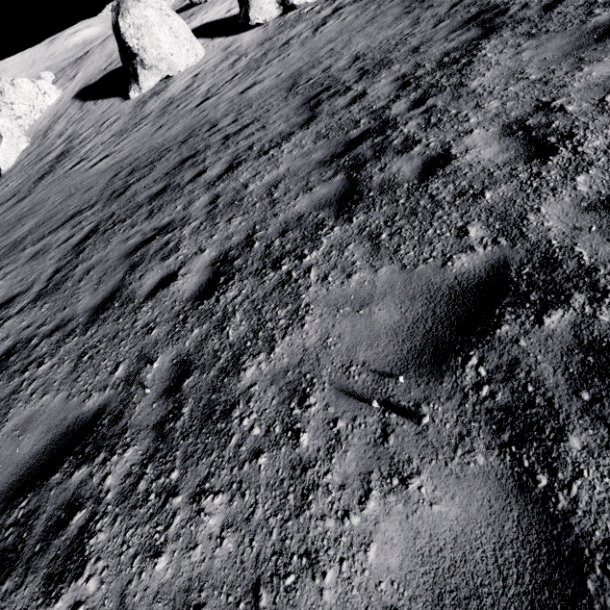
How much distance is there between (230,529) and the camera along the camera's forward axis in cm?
203

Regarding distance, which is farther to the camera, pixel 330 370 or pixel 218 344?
pixel 218 344

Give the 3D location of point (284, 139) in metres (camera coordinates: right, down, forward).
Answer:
(-0.46, -3.69, 6.89)

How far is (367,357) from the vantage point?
2.45m

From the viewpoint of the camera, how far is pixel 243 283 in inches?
151

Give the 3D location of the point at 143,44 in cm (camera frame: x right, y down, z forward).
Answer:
(-985, -1593, 1893)

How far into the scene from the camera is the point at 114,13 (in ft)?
63.6

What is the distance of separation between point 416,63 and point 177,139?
27.7 ft

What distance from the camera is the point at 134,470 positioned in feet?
8.63

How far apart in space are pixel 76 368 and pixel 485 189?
5.34m

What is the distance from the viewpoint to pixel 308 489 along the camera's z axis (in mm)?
1998

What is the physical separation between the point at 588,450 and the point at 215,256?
437 centimetres

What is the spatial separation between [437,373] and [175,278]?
12.7 ft

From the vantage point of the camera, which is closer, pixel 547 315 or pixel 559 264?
pixel 547 315

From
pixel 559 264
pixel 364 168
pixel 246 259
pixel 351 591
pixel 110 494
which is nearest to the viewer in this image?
pixel 351 591

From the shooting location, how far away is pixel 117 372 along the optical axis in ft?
11.9

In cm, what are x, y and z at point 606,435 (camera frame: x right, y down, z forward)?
(158, 68, 160)

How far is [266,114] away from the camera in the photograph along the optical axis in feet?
29.4

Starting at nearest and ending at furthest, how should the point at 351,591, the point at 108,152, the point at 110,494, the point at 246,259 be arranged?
the point at 351,591, the point at 110,494, the point at 246,259, the point at 108,152

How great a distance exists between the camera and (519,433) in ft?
5.75

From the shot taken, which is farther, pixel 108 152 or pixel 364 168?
pixel 108 152

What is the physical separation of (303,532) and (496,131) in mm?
4727

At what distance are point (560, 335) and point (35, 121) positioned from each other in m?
48.0
